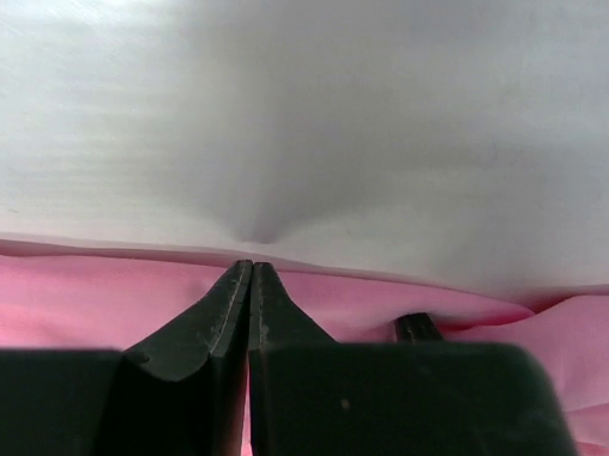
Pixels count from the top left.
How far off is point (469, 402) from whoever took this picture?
3.3 cm
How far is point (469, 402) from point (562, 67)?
10.5 cm
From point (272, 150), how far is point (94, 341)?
10.6 cm
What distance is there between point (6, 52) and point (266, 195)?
7.5 cm
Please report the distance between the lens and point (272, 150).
12.6 cm
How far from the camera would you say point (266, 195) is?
13.9 cm
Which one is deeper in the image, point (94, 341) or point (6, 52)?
Point (94, 341)
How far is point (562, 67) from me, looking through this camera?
11.2 cm
